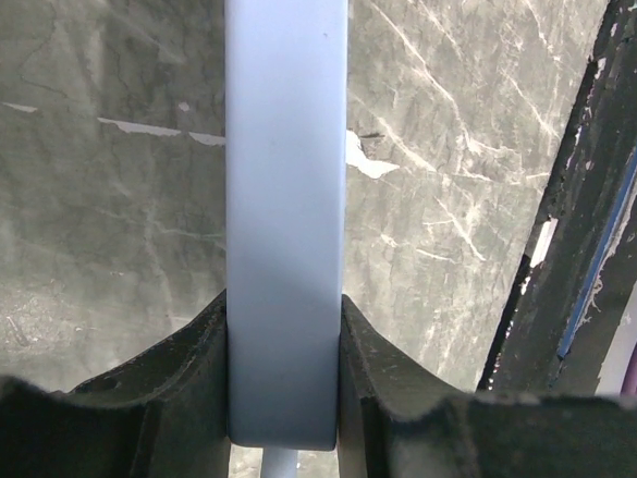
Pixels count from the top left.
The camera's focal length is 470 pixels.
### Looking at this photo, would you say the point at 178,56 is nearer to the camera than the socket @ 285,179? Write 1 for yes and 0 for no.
0

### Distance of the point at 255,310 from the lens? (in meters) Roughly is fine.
around 0.11 m

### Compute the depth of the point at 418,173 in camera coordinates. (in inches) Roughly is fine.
around 8 in

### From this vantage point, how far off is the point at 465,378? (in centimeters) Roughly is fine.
around 27 cm

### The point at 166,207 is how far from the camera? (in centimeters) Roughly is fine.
around 16 cm

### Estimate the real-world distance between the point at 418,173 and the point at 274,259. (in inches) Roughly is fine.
around 5 in

